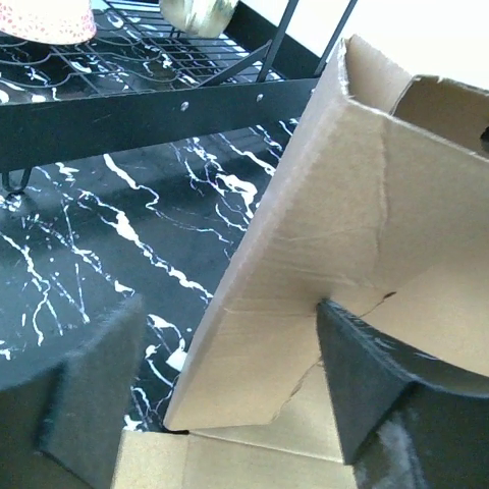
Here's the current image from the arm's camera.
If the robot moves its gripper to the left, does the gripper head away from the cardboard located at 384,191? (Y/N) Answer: Y
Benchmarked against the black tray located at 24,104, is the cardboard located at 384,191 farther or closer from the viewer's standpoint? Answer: Closer
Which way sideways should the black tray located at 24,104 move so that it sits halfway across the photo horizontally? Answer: Right
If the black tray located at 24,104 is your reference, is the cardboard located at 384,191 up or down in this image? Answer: Down
